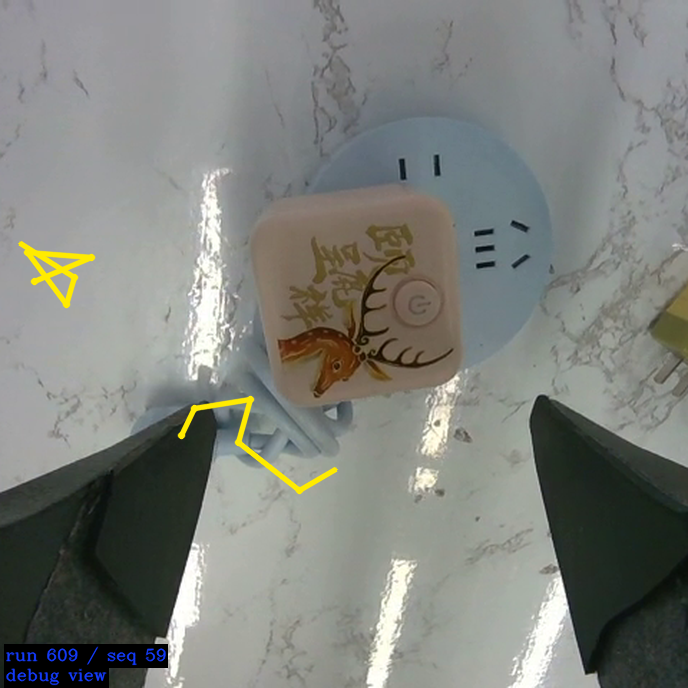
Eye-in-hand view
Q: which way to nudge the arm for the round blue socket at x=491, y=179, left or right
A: right
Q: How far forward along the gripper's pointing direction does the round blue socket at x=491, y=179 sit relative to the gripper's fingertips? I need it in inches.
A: 3.9
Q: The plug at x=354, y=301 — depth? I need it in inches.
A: 6.1
